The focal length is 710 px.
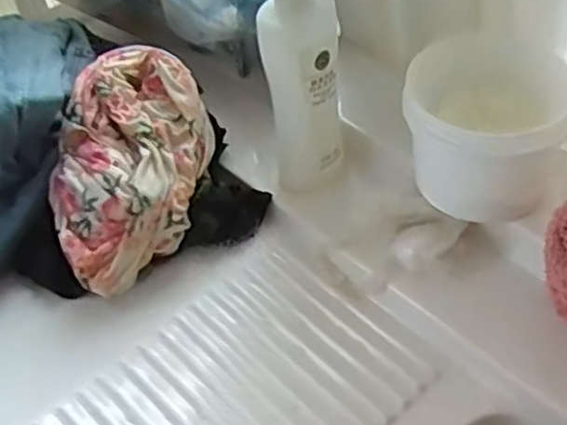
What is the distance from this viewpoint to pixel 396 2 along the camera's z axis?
2.060ft

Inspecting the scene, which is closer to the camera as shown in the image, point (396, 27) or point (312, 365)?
point (312, 365)

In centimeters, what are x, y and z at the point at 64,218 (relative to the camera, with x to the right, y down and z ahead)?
(-16.7, 0.3, 58.5)

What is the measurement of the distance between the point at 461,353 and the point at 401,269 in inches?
3.02

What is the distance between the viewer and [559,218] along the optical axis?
1.544ft

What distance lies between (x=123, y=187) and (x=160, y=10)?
22.8cm

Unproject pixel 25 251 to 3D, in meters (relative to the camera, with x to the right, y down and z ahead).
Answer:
(-0.202, 0.030, 0.607)

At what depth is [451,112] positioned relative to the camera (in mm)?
573

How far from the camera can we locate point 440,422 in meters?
0.492

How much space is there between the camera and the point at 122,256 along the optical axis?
0.561m

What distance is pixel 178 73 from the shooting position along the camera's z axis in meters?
0.625

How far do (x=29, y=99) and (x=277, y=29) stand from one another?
0.686 feet

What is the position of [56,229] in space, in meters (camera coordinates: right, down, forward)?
(-0.173, 0.012, 0.586)

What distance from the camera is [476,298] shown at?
0.527m

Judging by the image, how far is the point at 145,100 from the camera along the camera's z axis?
0.617 m

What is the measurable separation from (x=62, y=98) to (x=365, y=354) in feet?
1.061

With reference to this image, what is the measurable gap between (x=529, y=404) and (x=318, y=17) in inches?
12.59

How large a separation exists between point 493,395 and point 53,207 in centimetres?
36.9

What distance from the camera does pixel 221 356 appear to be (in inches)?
21.72

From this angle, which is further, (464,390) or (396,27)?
(396,27)

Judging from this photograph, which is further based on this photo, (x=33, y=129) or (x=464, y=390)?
(x=33, y=129)
